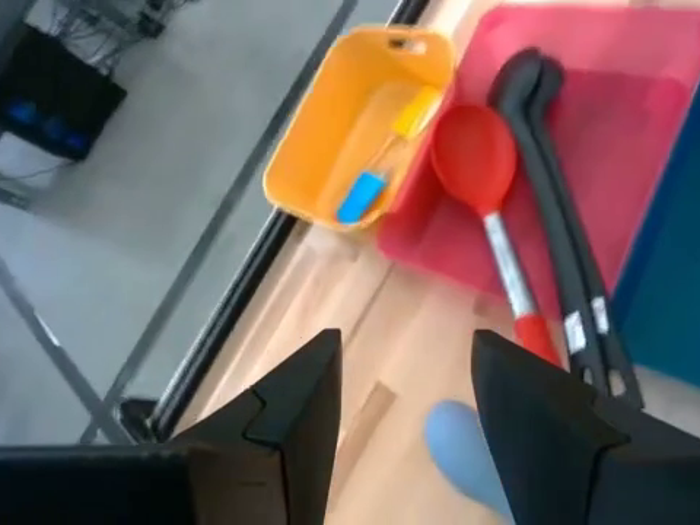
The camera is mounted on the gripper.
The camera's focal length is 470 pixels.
dist the red spoon at (480, 153) to the black spoon at (538, 162) ... 5 cm
straight-line distance point (50, 118) to point (490, 439) ... 288 cm
line length point (146, 131) to point (374, 168) ... 222 cm
